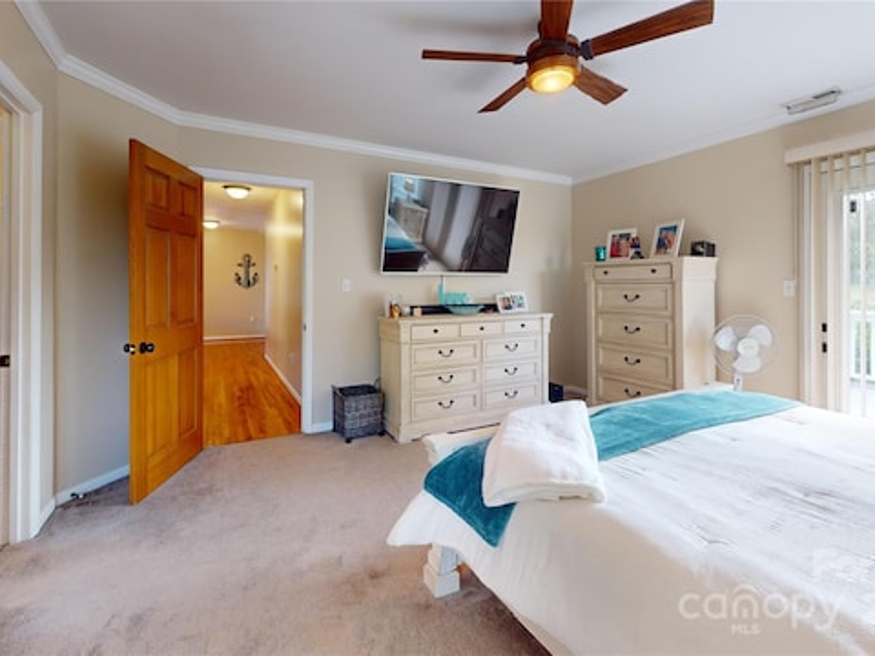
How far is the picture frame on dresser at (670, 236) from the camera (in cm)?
380.1
